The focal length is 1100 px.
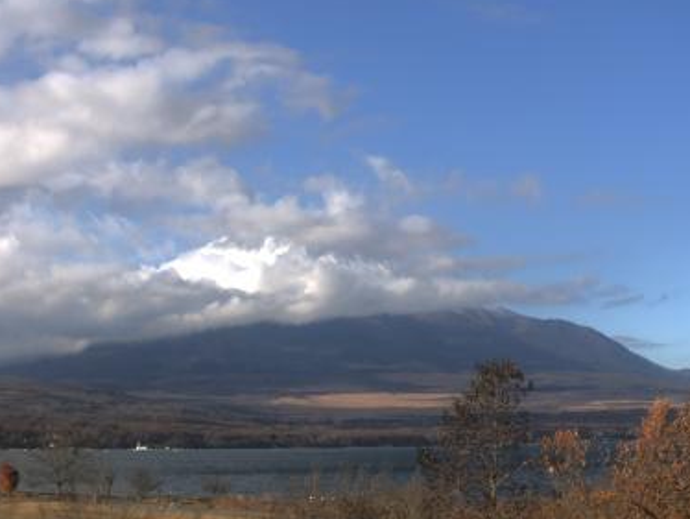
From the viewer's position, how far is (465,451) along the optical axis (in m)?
34.1

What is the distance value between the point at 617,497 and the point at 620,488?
2878 millimetres

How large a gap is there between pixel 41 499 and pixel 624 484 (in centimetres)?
5488

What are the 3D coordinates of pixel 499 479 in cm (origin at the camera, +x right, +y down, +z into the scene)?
(465, 665, 3351)

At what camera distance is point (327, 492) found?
48.9 metres

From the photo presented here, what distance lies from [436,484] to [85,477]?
46231 mm

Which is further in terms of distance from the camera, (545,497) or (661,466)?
(545,497)

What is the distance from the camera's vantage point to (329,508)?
131 feet

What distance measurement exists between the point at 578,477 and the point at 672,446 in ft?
25.2

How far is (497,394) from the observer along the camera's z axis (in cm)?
3441

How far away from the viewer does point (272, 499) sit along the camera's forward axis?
54596mm

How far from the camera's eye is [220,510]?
60924 mm

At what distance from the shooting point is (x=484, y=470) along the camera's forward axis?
1340 inches

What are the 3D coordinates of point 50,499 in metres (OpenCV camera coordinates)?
(-20.01, 16.33, 73.79)

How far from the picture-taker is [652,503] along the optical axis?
14960mm

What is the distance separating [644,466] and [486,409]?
31.8 ft

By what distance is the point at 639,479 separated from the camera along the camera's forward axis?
22497 millimetres

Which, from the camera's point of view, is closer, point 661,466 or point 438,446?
point 661,466

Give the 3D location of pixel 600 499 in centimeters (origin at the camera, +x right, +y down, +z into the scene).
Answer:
(558, 525, 2432)

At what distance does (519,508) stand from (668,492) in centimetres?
1850
